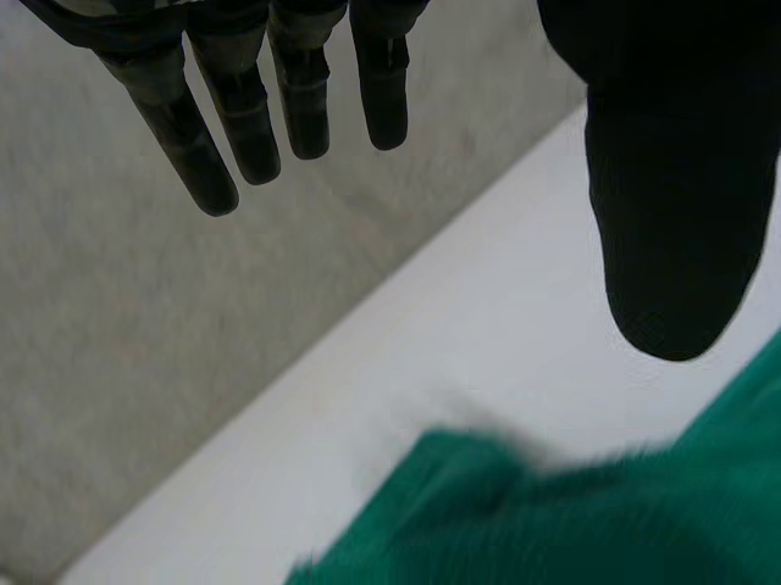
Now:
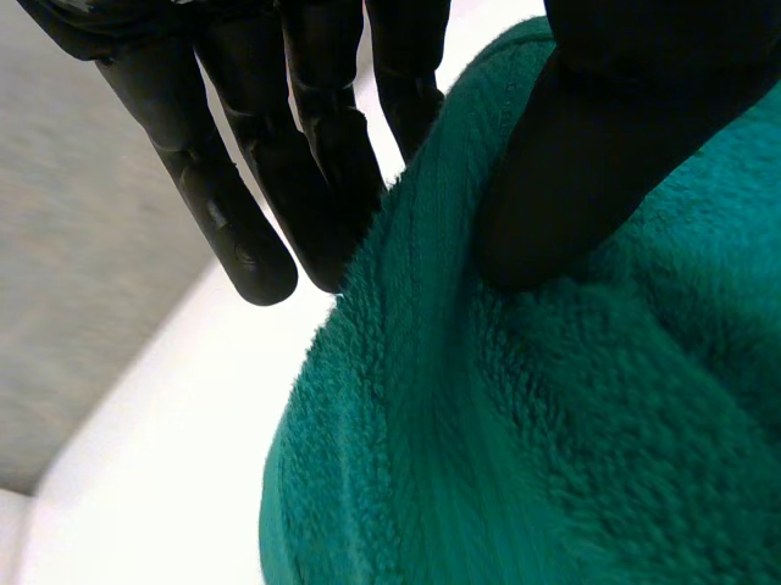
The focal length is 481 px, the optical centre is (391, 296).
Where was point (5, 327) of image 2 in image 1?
[70, 418]
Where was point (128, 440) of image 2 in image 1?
[150, 562]
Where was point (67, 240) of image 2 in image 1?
[145, 345]
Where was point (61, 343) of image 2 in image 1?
[114, 441]
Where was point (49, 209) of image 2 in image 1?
[137, 315]
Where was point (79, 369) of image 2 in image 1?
[123, 470]
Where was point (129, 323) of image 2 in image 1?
[180, 431]
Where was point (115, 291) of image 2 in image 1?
[174, 398]
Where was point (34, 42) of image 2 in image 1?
[165, 178]
